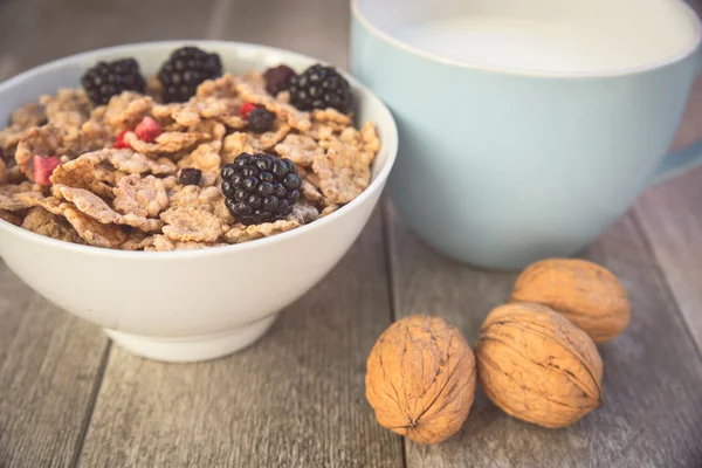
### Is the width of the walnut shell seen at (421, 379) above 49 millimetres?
no

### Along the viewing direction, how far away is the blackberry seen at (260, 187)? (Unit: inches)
About 13.2 inches.

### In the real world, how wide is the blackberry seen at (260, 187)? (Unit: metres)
Around 0.022 metres, I'd say.

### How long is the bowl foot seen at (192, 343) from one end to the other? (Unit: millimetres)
Best guess, 55 millimetres.

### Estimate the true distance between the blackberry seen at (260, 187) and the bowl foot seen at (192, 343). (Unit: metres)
It comes to 0.069 metres.

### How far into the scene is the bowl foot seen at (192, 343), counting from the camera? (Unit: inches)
Around 14.7 inches.

